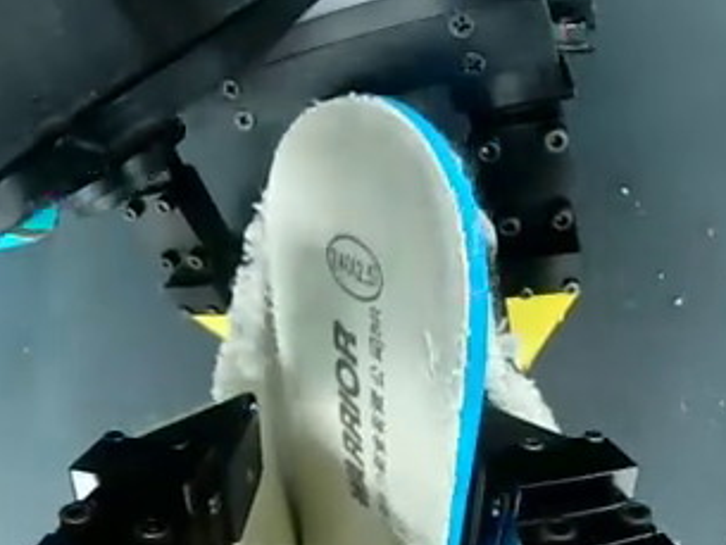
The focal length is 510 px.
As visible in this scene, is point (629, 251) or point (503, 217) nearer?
point (503, 217)

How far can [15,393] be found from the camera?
0.765 feet

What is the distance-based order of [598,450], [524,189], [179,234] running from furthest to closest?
[179,234], [524,189], [598,450]

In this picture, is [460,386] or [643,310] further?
[643,310]

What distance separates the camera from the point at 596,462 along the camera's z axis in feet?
0.257

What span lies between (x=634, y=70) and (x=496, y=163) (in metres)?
0.093

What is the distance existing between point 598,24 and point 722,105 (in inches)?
2.12

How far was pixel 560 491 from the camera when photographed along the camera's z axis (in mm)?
75

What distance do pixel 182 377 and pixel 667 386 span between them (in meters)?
0.183

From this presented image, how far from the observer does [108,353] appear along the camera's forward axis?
20.9 cm

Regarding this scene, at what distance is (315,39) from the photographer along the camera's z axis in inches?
3.34

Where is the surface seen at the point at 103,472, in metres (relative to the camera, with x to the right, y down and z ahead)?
(-0.046, 0.037, 0.077)

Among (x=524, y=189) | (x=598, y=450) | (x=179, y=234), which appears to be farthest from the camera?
(x=179, y=234)

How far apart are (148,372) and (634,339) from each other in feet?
0.621

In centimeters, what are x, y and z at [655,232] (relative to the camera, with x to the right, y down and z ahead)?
(9.6, -1.1, 14.5)

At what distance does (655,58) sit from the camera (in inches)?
5.63

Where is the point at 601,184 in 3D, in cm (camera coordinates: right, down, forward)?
(7.8, -2.7, 15.0)

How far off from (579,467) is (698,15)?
16.4cm

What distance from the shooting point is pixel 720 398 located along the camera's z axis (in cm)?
13.6

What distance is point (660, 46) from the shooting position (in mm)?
142

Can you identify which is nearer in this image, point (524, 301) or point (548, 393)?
point (524, 301)

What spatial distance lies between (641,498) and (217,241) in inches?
6.50

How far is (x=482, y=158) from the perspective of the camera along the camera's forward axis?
0.100m
